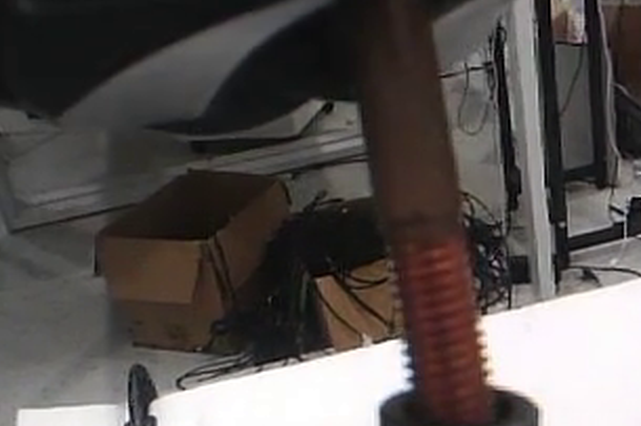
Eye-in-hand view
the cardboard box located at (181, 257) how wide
Edge to edge, the cardboard box located at (181, 257) spans 0.42 m.
